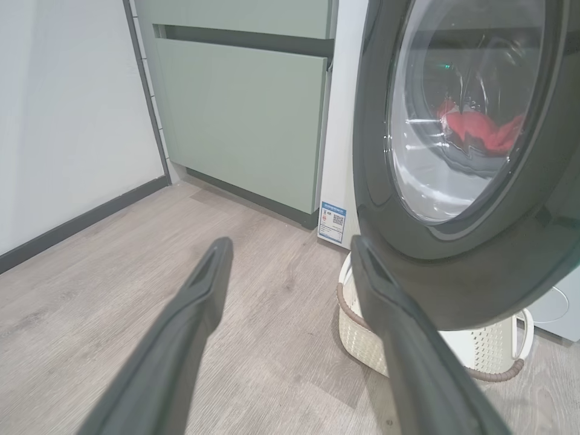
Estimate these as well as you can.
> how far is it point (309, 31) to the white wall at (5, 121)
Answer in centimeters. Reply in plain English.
My estimate is 72.5 centimeters.
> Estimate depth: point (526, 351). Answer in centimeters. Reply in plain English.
Its depth is about 41.2 centimeters.
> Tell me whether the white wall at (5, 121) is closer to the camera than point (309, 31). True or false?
false
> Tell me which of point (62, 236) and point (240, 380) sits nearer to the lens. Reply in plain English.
Point (240, 380) is closest.
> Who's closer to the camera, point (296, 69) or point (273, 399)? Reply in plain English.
Point (273, 399) is nearer the lens.
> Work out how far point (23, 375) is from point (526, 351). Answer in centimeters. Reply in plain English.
About 89.6 centimeters apart.
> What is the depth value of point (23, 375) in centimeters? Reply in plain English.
Point (23, 375) sits about 55.8 centimeters away.
